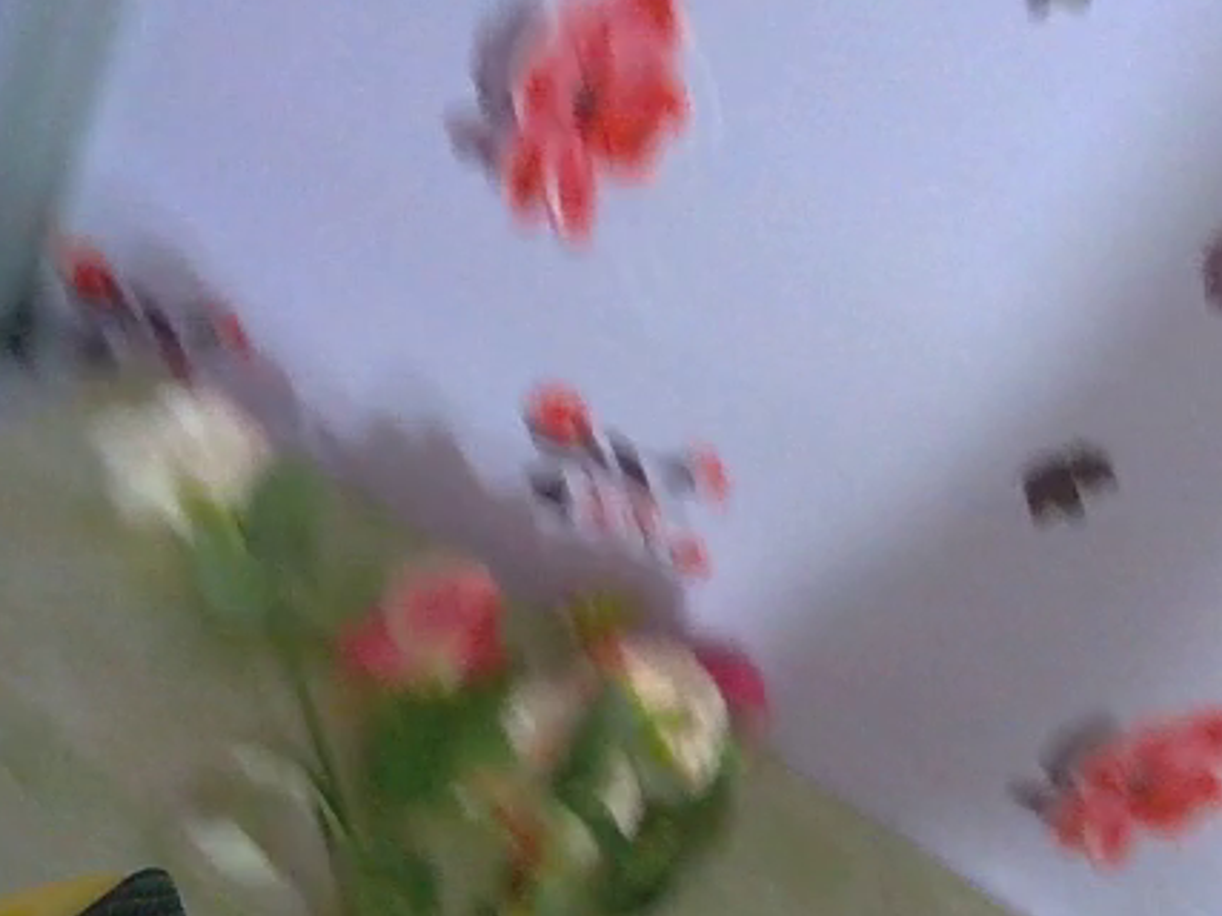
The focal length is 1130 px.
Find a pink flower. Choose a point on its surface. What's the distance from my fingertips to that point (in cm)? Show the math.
Where the fingertips would meet: pixel (731, 866), depth ≈ 9.5 cm
Pink flower: pixel (436, 628), depth ≈ 49.3 cm
Ahead = object depth - fingertip depth = 49.3 - 9.5 = 39.8 cm
Right of the fingertips ≈ -12.5 cm
Down from the fingertips ≈ 2.0 cm
Distance = √(ahead² + right² + down²) = √(39.8² + (-12.5)² + 2.0²) = 41.8 cm
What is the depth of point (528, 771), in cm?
46.9
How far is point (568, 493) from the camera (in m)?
0.553
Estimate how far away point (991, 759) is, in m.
0.580
